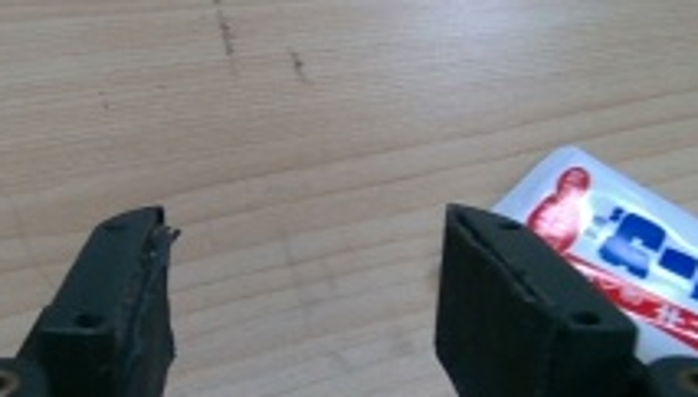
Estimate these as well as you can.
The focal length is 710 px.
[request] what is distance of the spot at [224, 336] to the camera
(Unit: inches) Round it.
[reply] 7 in
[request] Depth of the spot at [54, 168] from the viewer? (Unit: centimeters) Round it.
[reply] 20 cm
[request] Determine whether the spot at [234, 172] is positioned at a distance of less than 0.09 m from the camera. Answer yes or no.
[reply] no
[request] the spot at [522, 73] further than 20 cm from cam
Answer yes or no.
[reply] yes
